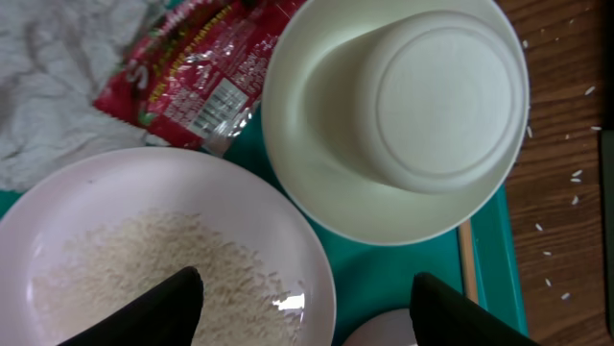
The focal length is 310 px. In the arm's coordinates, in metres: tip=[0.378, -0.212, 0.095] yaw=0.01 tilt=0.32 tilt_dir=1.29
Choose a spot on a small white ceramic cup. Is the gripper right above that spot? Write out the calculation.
Small white ceramic cup: at (429, 90)
Spot straight below the gripper: (293, 216)
Gap right in the picture ≈ 0.038 m
Gap up in the picture ≈ 0.059 m
Picture right, in the arm's axes = (cos(yaw), sin(yaw)) = (cos(0.01), sin(0.01)) = (1.000, 0.010)
Picture up, in the arm's axes = (-sin(yaw), cos(yaw)) = (-0.010, 1.000)
Move = gap right × picture right + gap up × picture up = 0.038 × (1.000, 0.010) + 0.059 × (-0.010, 1.000) = (0.037, 0.059) m
Target = tip + move = (0.378, -0.212) + (0.037, 0.059) = (0.415, -0.153) m
Distance to move = √(0.037² + 0.059²) = 0.070 m
Lined up (within 0.02 m)? 0.070 ≥ 0.02, so no
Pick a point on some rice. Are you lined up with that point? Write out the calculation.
Rice: at (122, 259)
Spot straight below the gripper: (293, 216)
Gap right in the picture ≈ -0.096 m
Gap up in the picture ≈ -0.028 m
Picture right, in the arm's axes = (cos(yaw), sin(yaw)) = (cos(0.01), sin(0.01)) = (1.000, 0.010)
Picture up, in the arm's axes = (-sin(yaw), cos(yaw)) = (-0.010, 1.000)
Move = gap right × picture right + gap up × picture up = -0.096 × (1.000, 0.010) + (-0.028) × (-0.010, 1.000) = (-0.096, -0.029) m
Target = tip + move = (0.378, -0.212) + (-0.096, -0.029) = (0.282, -0.241) m
Distance to move = √((-0.096)² + (-0.029)²) = 0.100 m
Lined up (within 0.02 m)? 0.100 ≥ 0.02, so no
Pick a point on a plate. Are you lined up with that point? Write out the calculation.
Plate: at (376, 214)
Spot straight below the gripper: (293, 216)
Gap right in the picture ≈ 0.040 m
Gap up in the picture ≈ 0.006 m
Picture right, in the arm's axes = (cos(yaw), sin(yaw)) = (cos(0.01), sin(0.01)) = (1.000, 0.010)
Picture up, in the arm's axes = (-sin(yaw), cos(yaw)) = (-0.010, 1.000)
Move = gap right × picture right + gap up × picture up = 0.040 × (1.000, 0.010) + 0.006 × (-0.010, 1.000) = (0.040, 0.006) m
Target = tip + move = (0.378, -0.212) + (0.040, 0.006) = (0.418, -0.206) m
Distance to move = √(0.040² + 0.006²) = 0.040 m
Lined up (within 0.02 m)? 0.040 ≥ 0.02, so no
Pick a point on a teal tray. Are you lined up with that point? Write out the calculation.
Teal tray: at (374, 269)
Spot straight below the gripper: (293, 216)
Gap right in the picture ≈ 0.054 m
Gap up in the picture ≈ -0.043 m
Picture right, in the arm's axes = (cos(yaw), sin(yaw)) = (cos(0.01), sin(0.01)) = (1.000, 0.010)
Picture up, in the arm's axes = (-sin(yaw), cos(yaw)) = (-0.010, 1.000)
Move = gap right × picture right + gap up × picture up = 0.054 × (1.000, 0.010) + (-0.043) × (-0.010, 1.000) = (0.054, -0.042) m
Target = tip + move = (0.378, -0.212) + (0.054, -0.042) = (0.432, -0.254) m
Distance to move = √(0.054² + (-0.042)²) = 0.068 m
Lined up (within 0.02 m)? 0.068 ≥ 0.02, so no
